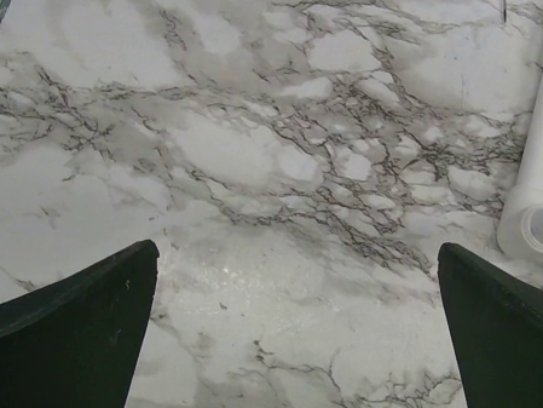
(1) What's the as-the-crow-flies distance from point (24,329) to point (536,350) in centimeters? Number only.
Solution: 9.0
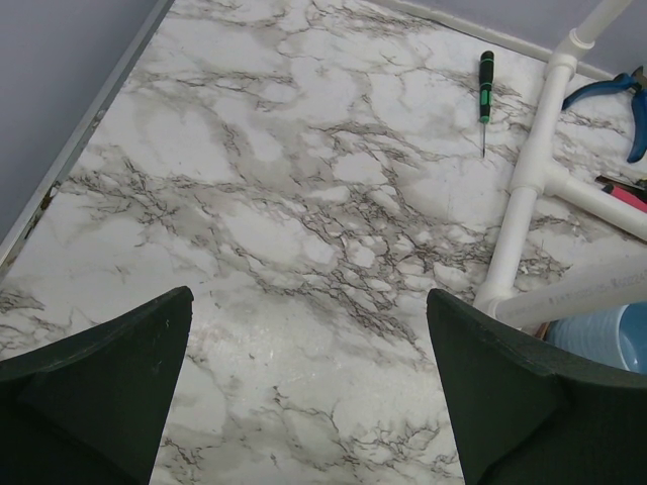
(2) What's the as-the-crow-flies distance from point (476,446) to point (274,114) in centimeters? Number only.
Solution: 39.6
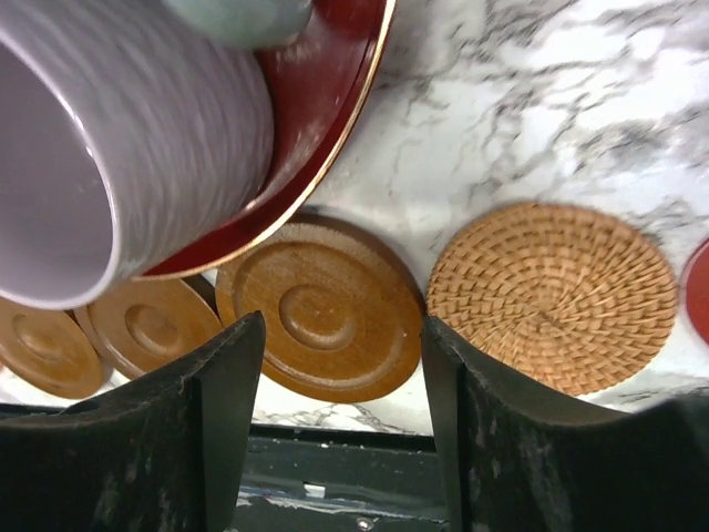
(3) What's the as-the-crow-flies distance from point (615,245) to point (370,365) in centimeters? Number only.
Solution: 12.4
